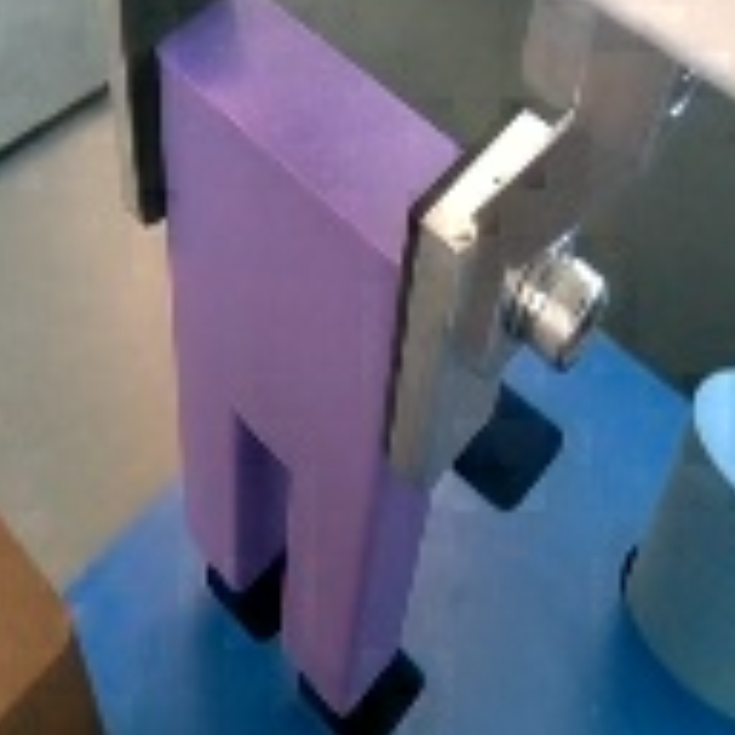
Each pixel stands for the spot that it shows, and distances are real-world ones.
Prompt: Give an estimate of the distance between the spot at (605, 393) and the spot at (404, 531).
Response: The actual distance between the spot at (605, 393) and the spot at (404, 531) is close to 115 mm.

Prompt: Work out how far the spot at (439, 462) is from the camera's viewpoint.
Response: The spot at (439, 462) sits 134 mm from the camera.

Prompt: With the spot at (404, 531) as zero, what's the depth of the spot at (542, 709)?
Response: Behind the spot at (404, 531), at a greater camera distance, sits the spot at (542, 709), by 46 mm.

